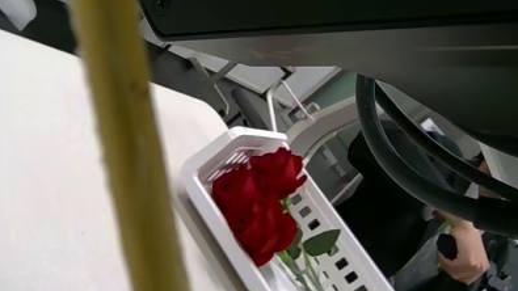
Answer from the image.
From the image, the width of the red flower at (262, 227) is estimated at 7 cm.
